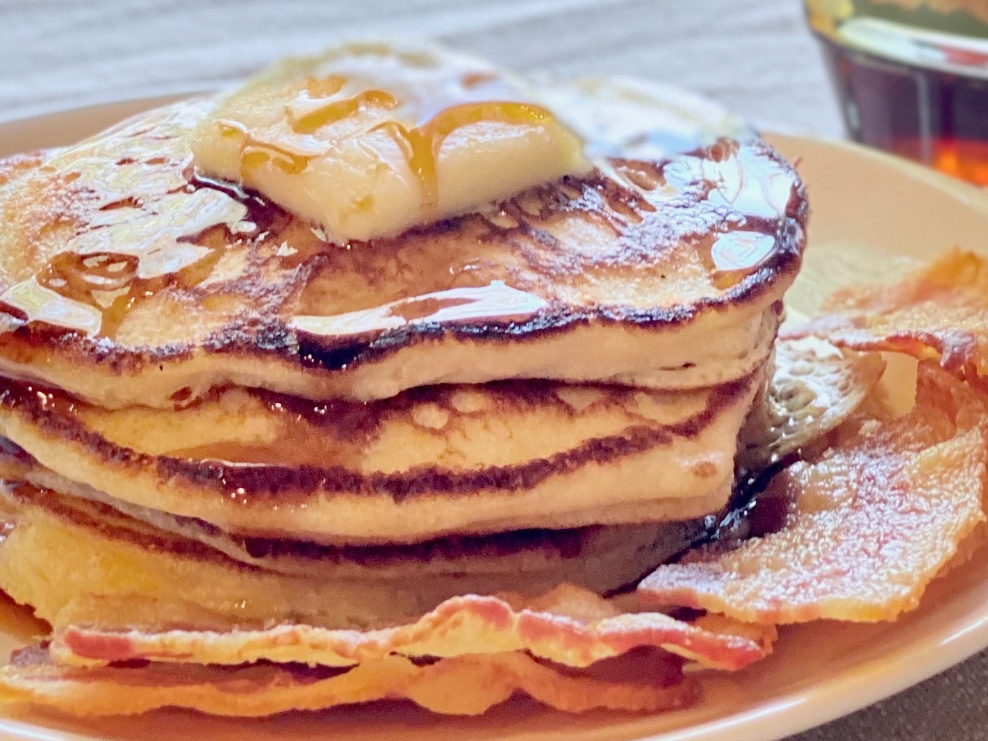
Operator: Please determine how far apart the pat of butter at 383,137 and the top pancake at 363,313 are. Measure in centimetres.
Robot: 2.7
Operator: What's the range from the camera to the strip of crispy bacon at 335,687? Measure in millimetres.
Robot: 328
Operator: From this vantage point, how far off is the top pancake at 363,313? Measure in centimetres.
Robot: 35.6
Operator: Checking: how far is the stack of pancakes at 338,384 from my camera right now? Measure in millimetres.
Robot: 348
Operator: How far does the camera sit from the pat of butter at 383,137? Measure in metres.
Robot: 0.372
